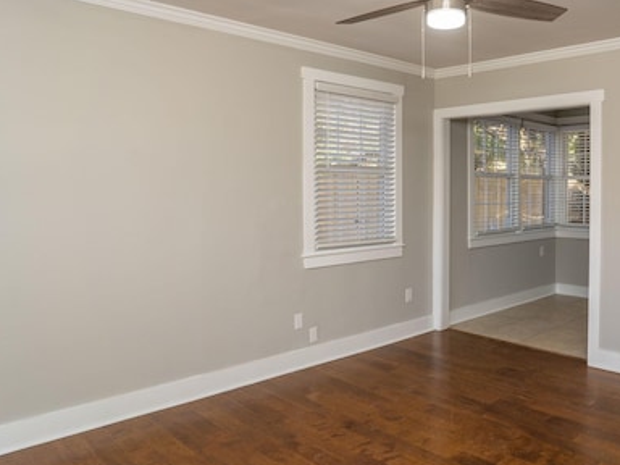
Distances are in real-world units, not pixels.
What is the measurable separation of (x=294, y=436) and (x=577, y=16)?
128 inches

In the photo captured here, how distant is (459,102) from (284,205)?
211cm

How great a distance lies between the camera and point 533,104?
4588mm

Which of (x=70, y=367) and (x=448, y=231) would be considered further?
(x=448, y=231)

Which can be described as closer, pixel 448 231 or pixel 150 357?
pixel 150 357

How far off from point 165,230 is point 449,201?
295 centimetres

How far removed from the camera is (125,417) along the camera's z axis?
12.1 ft

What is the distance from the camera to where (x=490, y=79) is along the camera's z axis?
4947 millimetres

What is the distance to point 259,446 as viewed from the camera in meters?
3.21

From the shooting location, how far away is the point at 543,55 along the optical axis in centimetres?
447

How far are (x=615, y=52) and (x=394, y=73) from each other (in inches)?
74.7

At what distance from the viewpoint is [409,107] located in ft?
17.3

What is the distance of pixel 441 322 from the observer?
559cm

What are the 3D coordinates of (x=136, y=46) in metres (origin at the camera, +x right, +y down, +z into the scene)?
(-1.07, -1.17, 3.68)

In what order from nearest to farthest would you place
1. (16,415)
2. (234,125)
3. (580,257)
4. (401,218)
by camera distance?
(16,415)
(234,125)
(401,218)
(580,257)

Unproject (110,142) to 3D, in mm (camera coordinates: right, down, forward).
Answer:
(-1206, -549, 3618)

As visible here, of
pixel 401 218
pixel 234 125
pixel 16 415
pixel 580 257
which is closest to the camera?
pixel 16 415

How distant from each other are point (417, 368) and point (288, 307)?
3.79 ft

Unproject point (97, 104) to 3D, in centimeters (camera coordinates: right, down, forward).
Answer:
(-126, -77, 356)

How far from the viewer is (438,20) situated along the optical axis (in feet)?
7.19

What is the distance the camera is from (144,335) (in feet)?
12.5

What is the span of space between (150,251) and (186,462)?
4.51 feet

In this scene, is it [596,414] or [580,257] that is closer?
[596,414]
